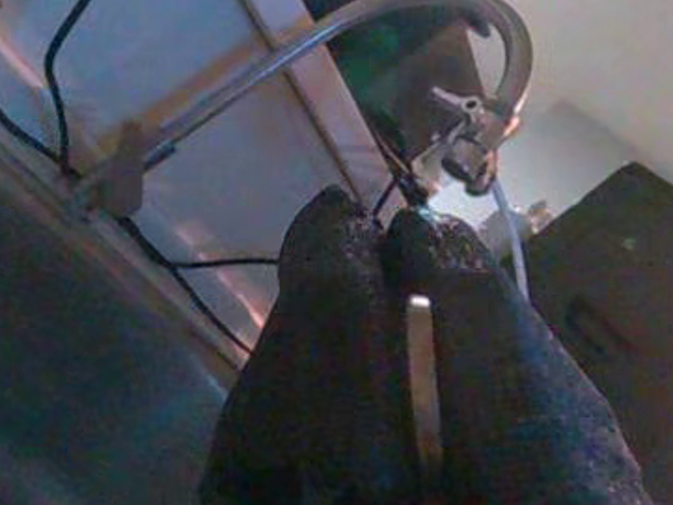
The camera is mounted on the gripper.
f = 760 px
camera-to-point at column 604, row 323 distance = 69.0cm.
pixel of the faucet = column 357, row 12
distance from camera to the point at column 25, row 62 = 53.2cm.
